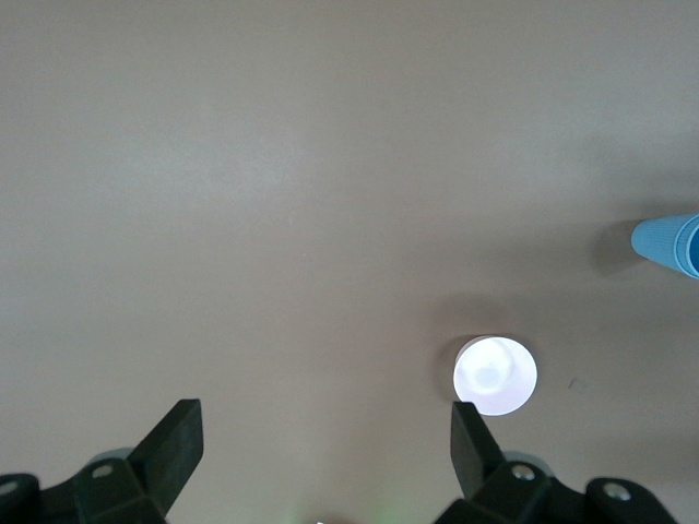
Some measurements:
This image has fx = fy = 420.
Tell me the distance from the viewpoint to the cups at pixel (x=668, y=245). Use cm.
52.2 cm
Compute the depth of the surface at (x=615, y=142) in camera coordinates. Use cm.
59.2 cm
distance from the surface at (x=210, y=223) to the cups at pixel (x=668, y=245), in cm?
61.5 cm
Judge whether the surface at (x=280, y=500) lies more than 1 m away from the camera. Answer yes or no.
No
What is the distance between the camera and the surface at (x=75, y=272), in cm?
64.5 cm
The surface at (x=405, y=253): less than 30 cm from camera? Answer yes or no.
No
